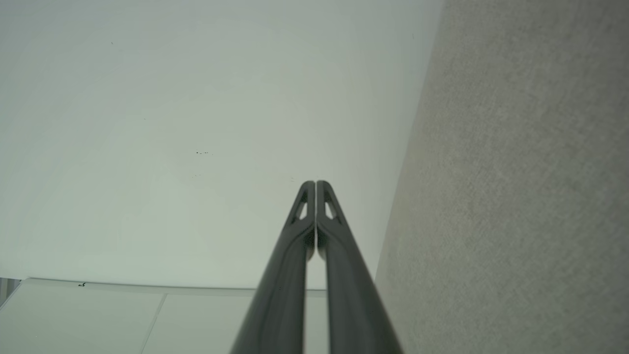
What's the depth to the surface at [113, 126]? Tell me briefly.
That's 50.6 cm.
distance camera the surface at [168, 66]
Tell me briefly.
Depth: 44.7 cm.
does the camera sit more than 40 cm from the surface at [487, 322]
No.
Can you tell me whether the surface at [230, 30] or the surface at [451, 302] is closer to the camera? Tell me briefly.
The surface at [451, 302] is nearer.
Compared with the surface at [447, 54], is the surface at [215, 211] closer to the camera?
No.
